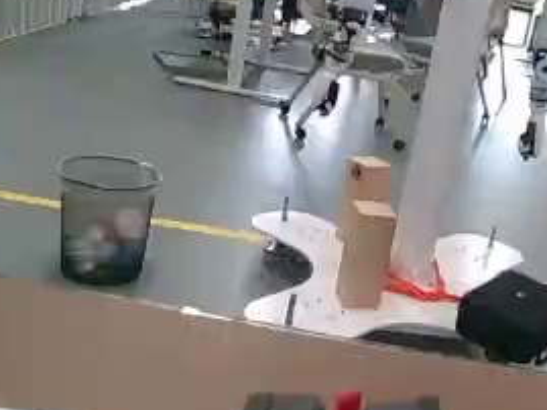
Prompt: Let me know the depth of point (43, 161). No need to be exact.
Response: Roughly 296 centimeters from the viewpoint.

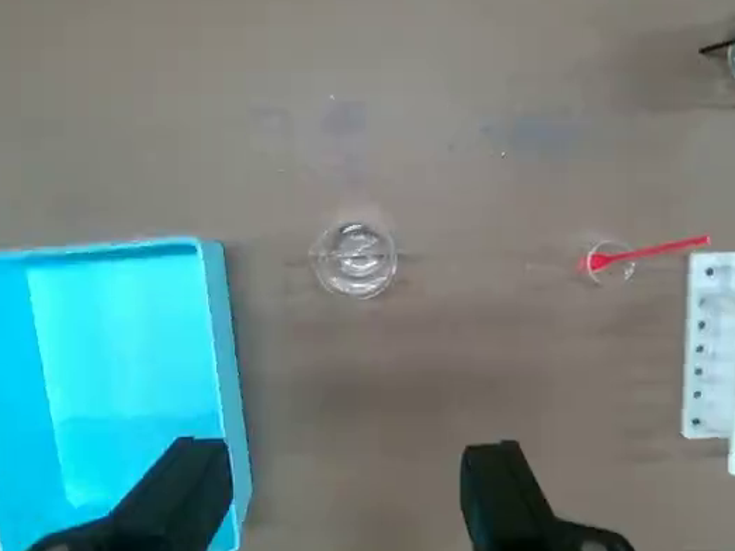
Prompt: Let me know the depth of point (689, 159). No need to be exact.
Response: Roughly 59 centimeters from the viewpoint.

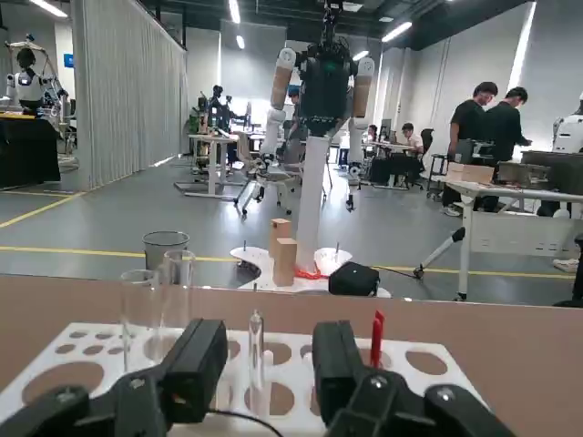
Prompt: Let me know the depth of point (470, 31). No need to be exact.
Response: Roughly 606 centimeters from the viewpoint.

